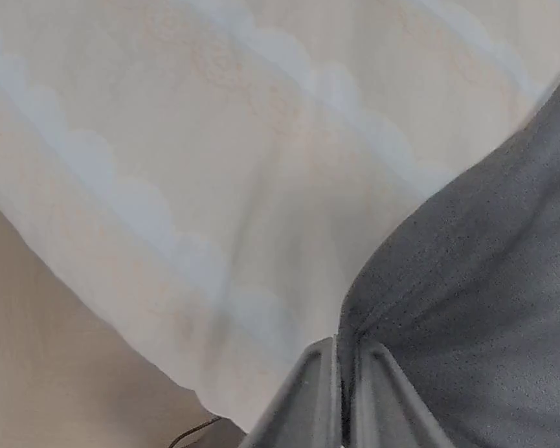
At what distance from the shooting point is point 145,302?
0.387ft

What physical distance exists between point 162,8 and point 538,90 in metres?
0.17

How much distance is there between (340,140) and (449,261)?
0.188ft

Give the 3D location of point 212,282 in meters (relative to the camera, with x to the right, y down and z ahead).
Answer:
(-0.023, 0.020, 0.113)

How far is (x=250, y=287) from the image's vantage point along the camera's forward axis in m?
0.11

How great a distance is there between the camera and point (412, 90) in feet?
0.38

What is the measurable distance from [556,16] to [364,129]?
140mm

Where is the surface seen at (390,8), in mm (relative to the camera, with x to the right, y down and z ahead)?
(44, -91, 119)

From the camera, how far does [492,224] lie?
0.11 meters

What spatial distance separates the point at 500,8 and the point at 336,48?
0.10 meters

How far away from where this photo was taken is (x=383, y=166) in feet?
0.37

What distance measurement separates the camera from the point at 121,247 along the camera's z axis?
11.7 cm

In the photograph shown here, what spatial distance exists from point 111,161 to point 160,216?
27 millimetres

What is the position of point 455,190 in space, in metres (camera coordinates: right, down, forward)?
(0.063, -0.011, 0.111)

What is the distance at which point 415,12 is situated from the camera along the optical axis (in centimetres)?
11.9

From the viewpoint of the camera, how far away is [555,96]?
11.2 cm

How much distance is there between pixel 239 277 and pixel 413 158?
74 mm

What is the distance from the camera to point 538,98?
11.8 cm
